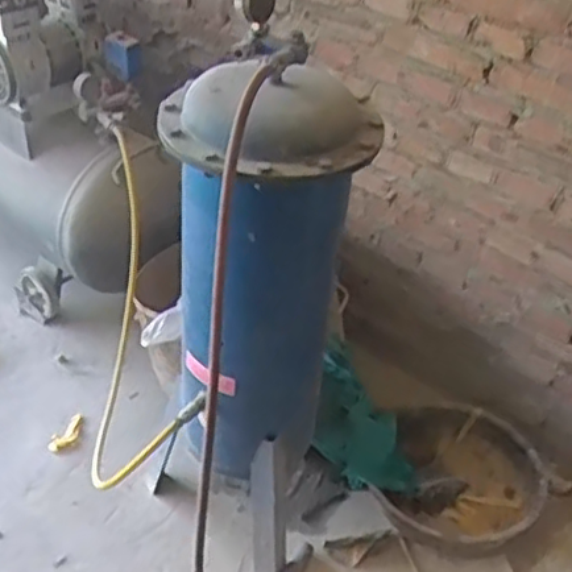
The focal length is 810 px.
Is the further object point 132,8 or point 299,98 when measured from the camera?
point 132,8

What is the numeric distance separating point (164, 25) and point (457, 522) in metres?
1.33

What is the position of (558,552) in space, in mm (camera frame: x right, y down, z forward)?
(520, 511, 1582)

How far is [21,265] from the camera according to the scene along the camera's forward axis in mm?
2096

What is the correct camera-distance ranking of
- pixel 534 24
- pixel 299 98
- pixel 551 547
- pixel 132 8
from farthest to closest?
pixel 132 8 → pixel 551 547 → pixel 534 24 → pixel 299 98

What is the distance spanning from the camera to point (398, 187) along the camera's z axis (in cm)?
174.3

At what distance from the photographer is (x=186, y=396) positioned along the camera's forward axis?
141.2 cm

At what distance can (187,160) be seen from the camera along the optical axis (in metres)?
1.09

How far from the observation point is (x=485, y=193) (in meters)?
1.65

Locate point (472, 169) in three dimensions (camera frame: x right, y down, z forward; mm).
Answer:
(368, -231, 1627)

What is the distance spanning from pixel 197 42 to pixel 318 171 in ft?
3.29

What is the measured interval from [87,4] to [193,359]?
0.90 meters

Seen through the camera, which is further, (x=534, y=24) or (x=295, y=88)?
(x=534, y=24)

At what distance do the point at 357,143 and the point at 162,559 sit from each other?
925mm

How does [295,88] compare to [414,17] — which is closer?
[295,88]

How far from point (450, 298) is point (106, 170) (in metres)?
0.80

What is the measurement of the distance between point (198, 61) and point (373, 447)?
3.277 ft

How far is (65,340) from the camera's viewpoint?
1.97 metres

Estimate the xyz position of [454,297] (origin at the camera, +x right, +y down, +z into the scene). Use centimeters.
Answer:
(36.6, 2.4, 179.4)

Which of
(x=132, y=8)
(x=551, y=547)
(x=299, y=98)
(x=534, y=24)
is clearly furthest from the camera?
(x=132, y=8)

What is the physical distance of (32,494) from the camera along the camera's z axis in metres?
1.64

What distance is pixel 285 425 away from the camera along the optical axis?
145.3 cm

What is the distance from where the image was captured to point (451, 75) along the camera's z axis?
157.1 cm
